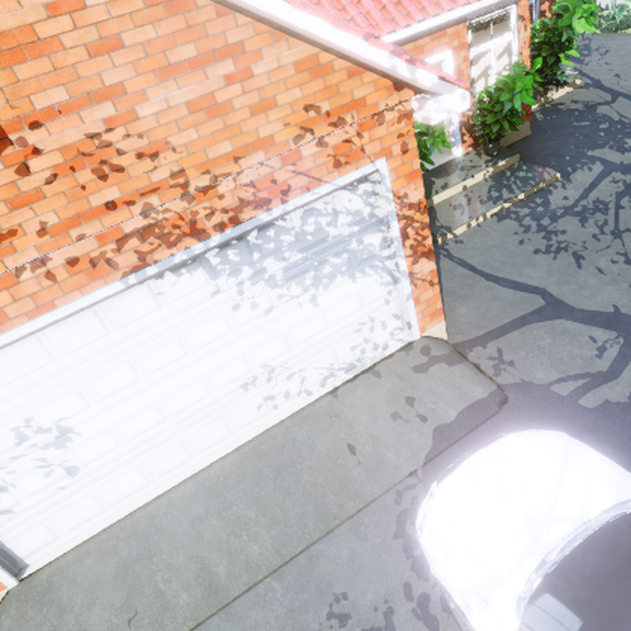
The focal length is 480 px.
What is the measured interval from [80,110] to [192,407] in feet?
10.4

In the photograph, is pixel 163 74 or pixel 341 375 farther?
pixel 341 375

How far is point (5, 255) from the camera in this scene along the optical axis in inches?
148

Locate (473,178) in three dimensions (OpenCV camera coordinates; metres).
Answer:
(3.21, -2.79, 9.38)

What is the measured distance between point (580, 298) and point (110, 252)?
5948mm

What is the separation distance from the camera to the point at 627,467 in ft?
15.7

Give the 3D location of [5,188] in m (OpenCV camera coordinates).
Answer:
(-2.27, -0.94, 3.52)

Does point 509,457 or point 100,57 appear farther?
point 509,457

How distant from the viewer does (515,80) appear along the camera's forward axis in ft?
27.1

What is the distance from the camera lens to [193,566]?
5138mm

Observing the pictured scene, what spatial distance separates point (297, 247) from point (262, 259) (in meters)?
0.39

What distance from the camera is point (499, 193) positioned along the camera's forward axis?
352 inches

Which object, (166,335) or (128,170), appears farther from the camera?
(166,335)

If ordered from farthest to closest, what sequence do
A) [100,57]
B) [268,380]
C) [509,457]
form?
[268,380] > [509,457] > [100,57]

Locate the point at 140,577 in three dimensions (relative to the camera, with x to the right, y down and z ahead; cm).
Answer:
(-171, 253, 515)

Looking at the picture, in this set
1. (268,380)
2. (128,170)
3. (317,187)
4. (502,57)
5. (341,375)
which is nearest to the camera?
(128,170)

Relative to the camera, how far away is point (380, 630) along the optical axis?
4412 millimetres

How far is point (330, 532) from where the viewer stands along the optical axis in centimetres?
515

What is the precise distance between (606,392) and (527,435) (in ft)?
5.50

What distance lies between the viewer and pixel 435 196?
9.17 m

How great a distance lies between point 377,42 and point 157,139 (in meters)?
2.02

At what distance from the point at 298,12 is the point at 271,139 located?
1067 millimetres

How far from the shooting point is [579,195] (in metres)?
8.46
